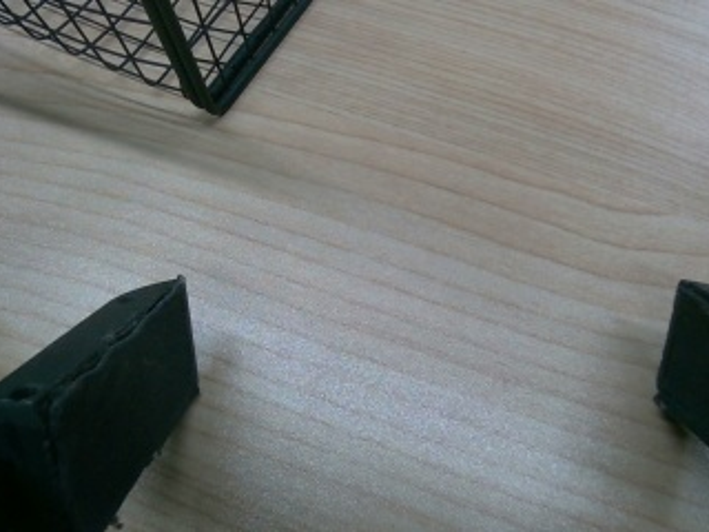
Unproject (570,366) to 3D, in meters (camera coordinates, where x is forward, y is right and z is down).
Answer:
(0.095, 0.044, 0.020)

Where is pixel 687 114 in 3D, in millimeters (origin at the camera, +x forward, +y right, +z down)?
(122, 89, -41)

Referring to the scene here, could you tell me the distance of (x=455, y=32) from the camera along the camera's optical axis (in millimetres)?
141

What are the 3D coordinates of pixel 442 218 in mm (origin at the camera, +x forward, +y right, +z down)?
(112, 21, -11)

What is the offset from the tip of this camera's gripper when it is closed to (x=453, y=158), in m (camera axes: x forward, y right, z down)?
(0.008, 0.009, -0.034)

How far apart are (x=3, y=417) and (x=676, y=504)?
0.103m

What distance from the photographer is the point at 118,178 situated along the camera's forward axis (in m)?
0.123

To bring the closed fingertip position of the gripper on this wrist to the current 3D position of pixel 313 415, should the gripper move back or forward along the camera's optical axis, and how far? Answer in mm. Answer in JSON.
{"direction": "back", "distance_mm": 18}

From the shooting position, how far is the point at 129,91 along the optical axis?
13.7 centimetres

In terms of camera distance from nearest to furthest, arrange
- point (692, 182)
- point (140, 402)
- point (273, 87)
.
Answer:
point (140, 402) → point (692, 182) → point (273, 87)

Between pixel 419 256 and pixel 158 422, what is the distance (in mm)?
61

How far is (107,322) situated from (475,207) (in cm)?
8.0

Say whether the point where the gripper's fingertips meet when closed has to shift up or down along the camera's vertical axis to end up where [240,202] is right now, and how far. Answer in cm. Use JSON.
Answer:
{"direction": "up", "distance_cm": 2.2}

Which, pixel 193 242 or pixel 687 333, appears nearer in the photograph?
pixel 687 333

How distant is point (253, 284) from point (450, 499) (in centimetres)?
5.9

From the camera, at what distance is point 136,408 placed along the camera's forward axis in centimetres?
6.9

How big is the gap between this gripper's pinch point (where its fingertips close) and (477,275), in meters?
0.014

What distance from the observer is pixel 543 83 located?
0.130 m

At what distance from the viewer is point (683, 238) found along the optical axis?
10.6 centimetres

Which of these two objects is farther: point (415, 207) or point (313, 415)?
point (415, 207)

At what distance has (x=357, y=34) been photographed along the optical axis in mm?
143

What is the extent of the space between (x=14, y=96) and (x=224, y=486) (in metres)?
0.122

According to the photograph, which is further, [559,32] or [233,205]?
[559,32]

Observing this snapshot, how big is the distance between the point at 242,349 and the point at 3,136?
0.091 m

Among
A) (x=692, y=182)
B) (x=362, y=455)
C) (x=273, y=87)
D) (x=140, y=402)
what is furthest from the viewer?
(x=273, y=87)

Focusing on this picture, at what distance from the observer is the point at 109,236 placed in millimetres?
116

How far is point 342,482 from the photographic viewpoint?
8.8cm
